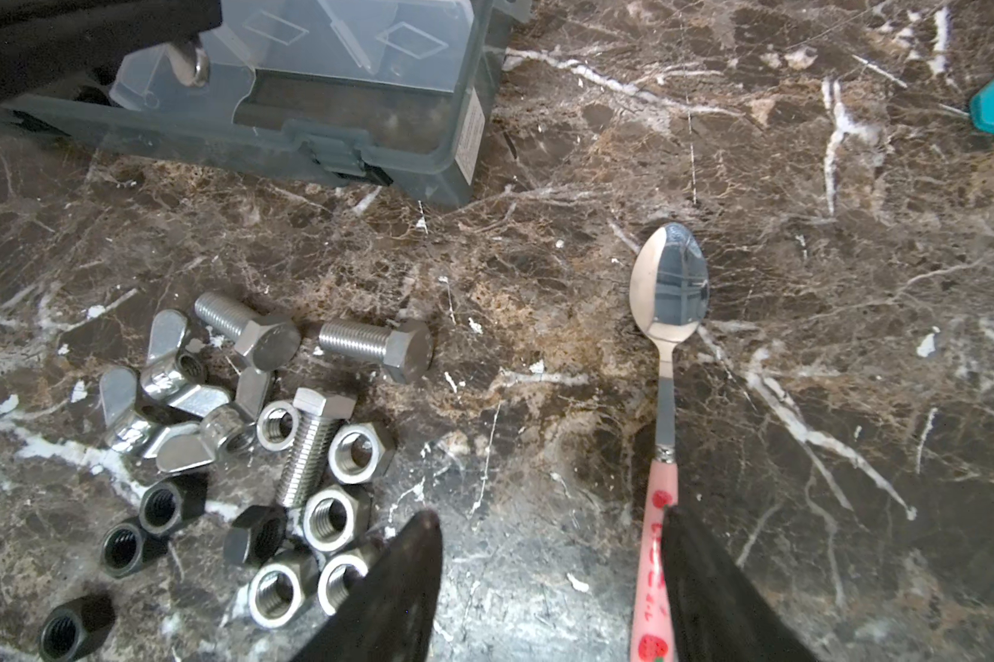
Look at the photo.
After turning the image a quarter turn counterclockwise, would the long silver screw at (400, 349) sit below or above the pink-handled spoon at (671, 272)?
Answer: below
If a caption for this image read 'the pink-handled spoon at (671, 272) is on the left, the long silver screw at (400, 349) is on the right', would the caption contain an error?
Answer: yes
